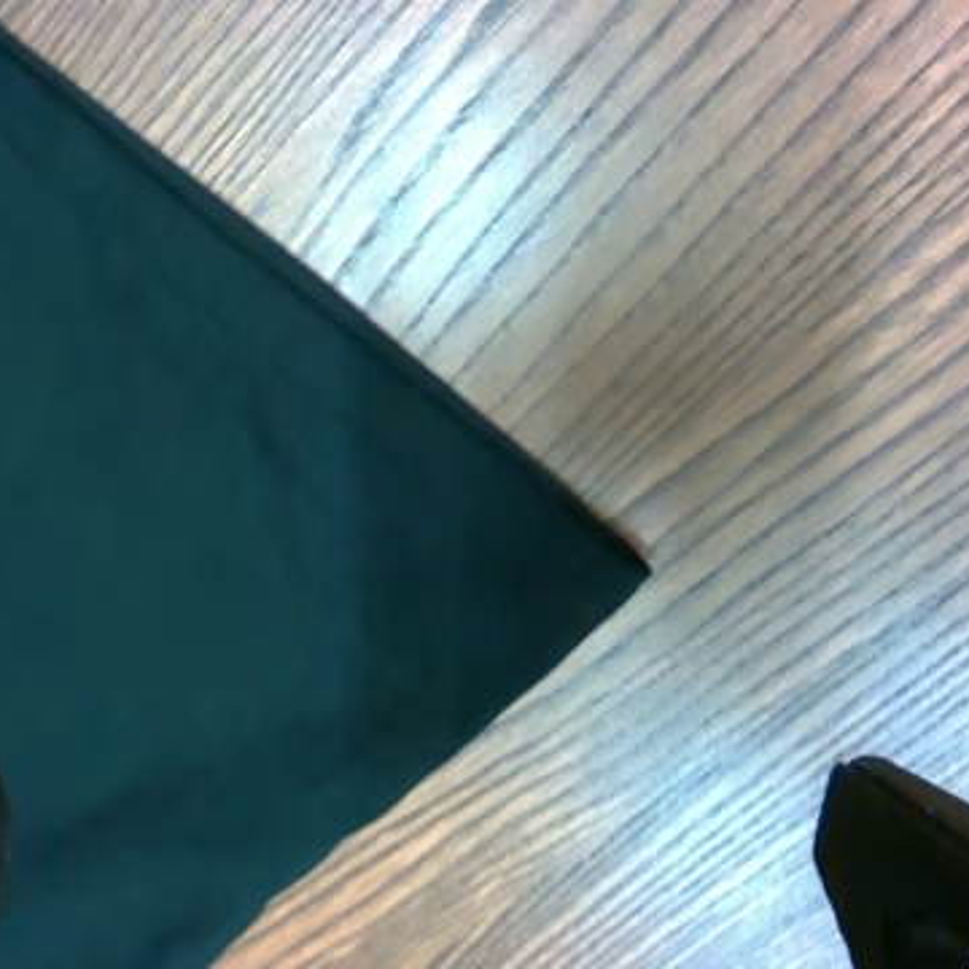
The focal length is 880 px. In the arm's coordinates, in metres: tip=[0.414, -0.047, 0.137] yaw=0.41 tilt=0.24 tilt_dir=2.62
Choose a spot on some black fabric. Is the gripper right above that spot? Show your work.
Black fabric: pixel (28, 496)
Going straight down, the gripper lands at: (493, 485)
Gap right in the picture ≈ -0.137 m
Gap up in the picture ≈ -0.010 m
Picture right, in the arm's axes = (cos(yaw), sin(yaw)) = (cos(0.41), sin(0.41)) = (0.917, 0.399)
Picture up, in the arm's axes = (-sin(yaw), cos(yaw)) = (-0.399, 0.917)
Move = gap right * picture right + gap up * picture up = -0.137 * (0.917, 0.399) + (-0.010) * (-0.399, 0.917) = (-0.122, -0.064) m
New position = tip + move = (0.414, -0.047) + (-0.122, -0.064) = (0.292, -0.111) m
Distance to move = sqrt((-0.122)^2 + (-0.064)^2) = 0.138 m
Lined up (within 0.02 m)? 0.138 >= 0.02, so no
